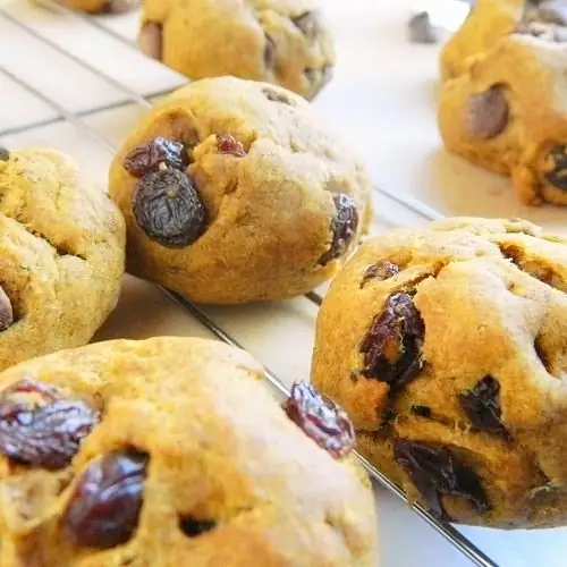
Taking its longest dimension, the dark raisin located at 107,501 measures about 1.4 centimetres.
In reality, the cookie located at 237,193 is 4.8 centimetres wide.
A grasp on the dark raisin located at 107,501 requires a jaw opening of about 0.9 centimetres.
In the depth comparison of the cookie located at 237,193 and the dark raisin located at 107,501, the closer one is the dark raisin.
